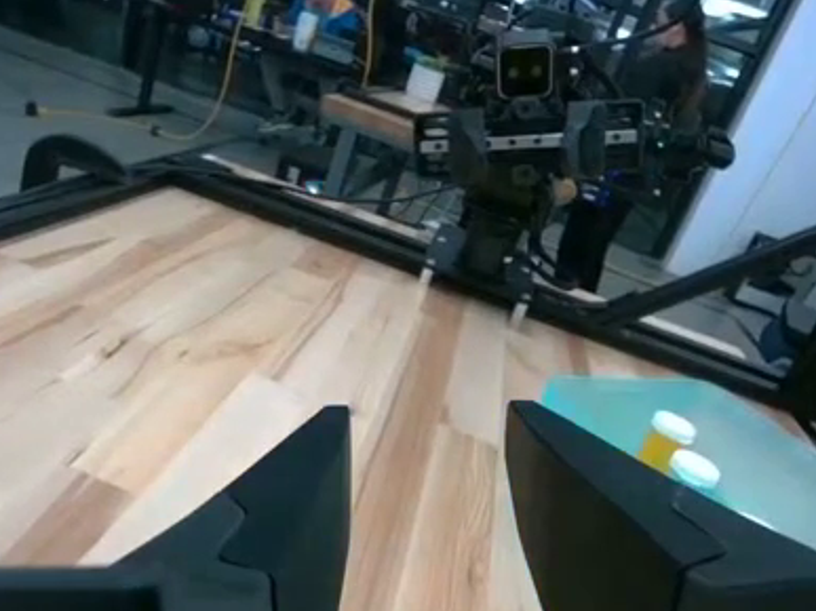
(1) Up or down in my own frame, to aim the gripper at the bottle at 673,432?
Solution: Down.
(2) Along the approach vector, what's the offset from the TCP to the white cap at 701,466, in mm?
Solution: 250 mm.
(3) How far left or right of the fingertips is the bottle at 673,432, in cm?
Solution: 18.8 cm right.
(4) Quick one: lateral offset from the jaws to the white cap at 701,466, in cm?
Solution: 18.8 cm right.
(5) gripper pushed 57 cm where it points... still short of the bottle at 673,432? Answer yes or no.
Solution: No.
